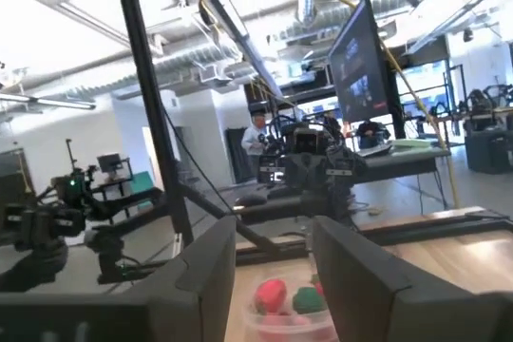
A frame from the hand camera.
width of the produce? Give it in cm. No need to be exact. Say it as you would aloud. Five centimetres.
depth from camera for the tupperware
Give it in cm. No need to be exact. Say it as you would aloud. Forty-four centimetres.
